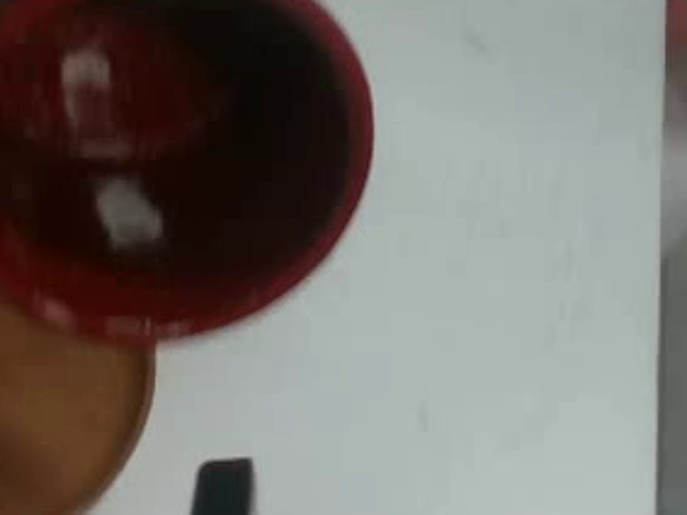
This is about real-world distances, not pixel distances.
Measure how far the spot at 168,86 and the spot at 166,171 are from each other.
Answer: 24 mm
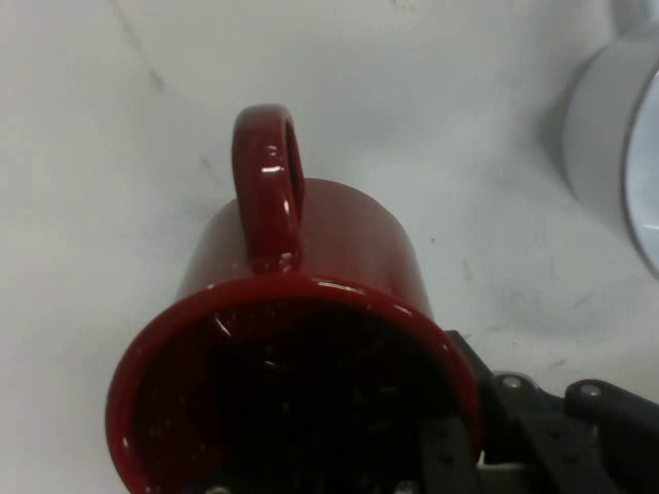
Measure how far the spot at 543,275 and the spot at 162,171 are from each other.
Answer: 185 mm
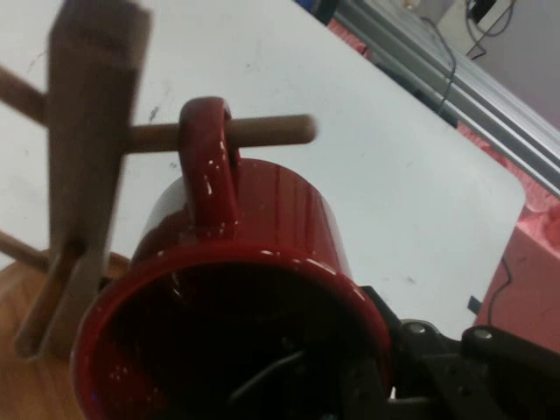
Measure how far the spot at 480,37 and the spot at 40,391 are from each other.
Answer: 822 mm
